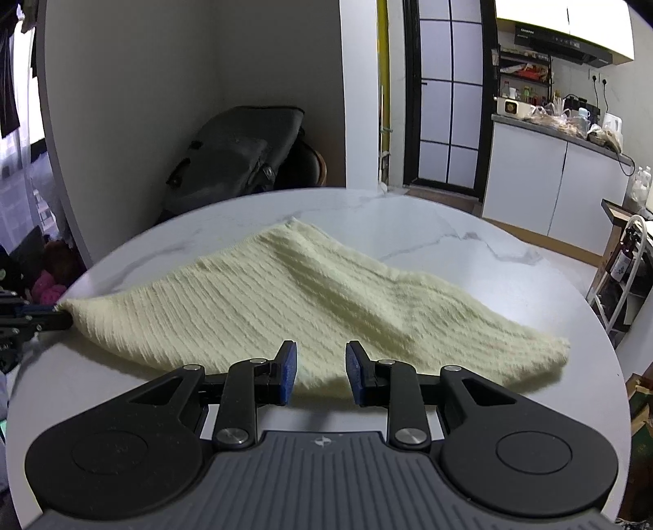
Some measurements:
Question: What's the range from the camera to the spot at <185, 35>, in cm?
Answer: 66.1 cm

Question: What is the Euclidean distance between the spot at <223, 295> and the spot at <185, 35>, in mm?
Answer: 955 mm

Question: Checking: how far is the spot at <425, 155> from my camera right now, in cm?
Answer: 231.3 cm

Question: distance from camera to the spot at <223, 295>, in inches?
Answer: 9.8 in

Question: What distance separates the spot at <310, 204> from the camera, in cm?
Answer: 42.1 cm

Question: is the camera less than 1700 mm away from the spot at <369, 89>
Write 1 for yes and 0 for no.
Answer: 1

